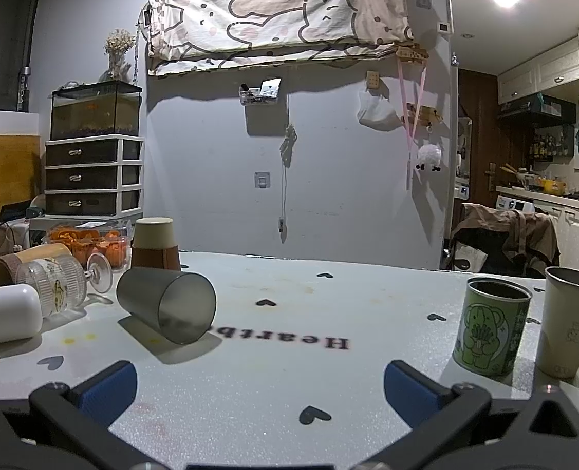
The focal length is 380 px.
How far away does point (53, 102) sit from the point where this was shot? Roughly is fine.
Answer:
approx. 119 cm
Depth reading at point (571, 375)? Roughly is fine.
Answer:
approx. 31 cm
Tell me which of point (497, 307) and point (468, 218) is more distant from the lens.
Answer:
point (468, 218)
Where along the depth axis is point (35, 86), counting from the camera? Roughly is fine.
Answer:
approx. 138 cm
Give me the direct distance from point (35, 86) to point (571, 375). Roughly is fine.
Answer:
approx. 200 cm
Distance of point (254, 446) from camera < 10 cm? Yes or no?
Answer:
no
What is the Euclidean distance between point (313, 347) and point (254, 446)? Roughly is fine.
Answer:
approx. 17 cm
